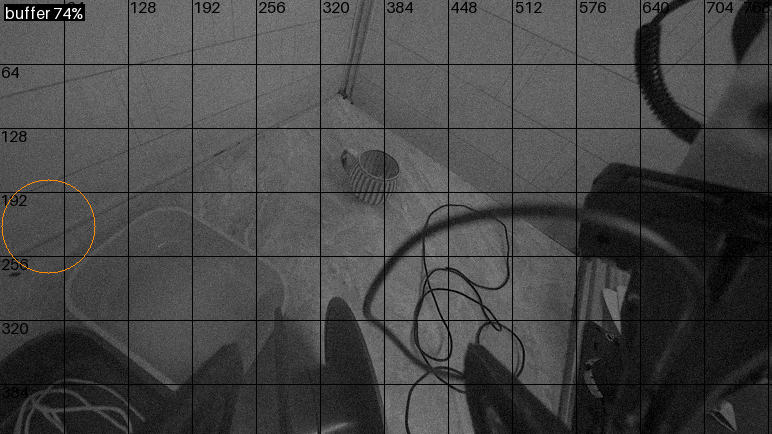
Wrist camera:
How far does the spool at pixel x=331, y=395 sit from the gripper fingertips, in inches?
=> 8.1 inches
